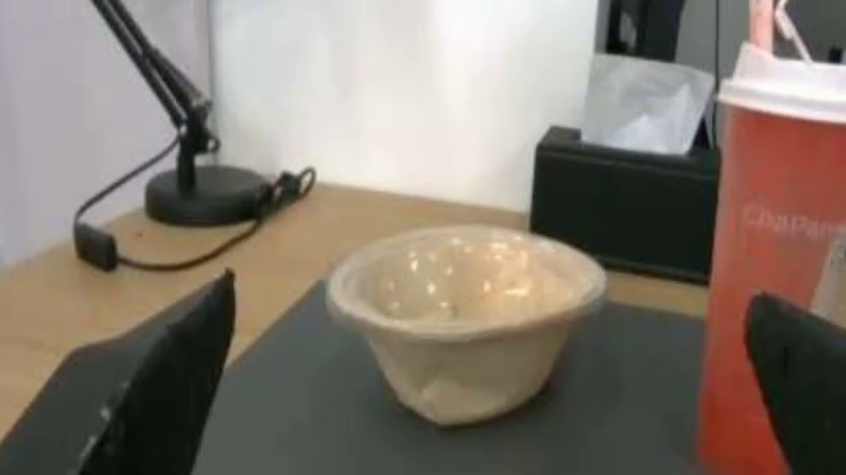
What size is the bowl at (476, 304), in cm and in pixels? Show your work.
Actual span ≈ 13.5 cm
Edge pixels: (419, 230), (541, 386)
Span in the image = √((541 − 419)² + (386 − 230)²) = 198 px
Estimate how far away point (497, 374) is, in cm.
41.6
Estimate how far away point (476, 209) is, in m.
0.873
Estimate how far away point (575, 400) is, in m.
0.474
